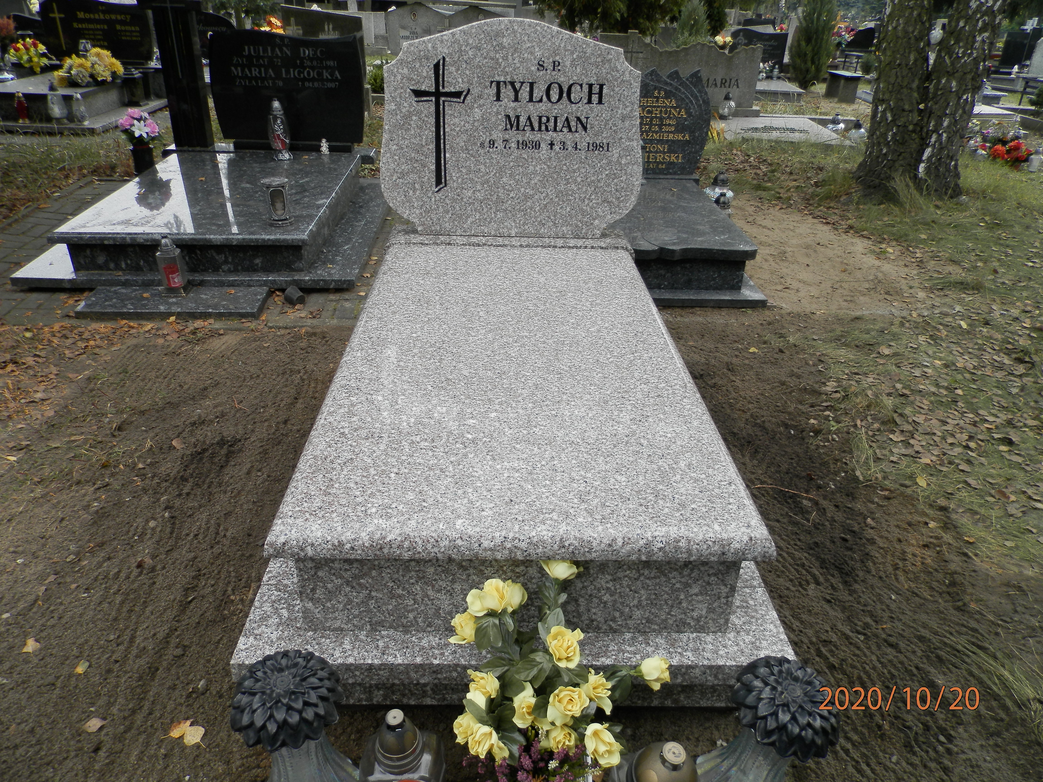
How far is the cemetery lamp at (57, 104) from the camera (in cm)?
623.1
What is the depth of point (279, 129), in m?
4.055
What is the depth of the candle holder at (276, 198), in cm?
345.8
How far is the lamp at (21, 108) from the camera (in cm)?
620.5
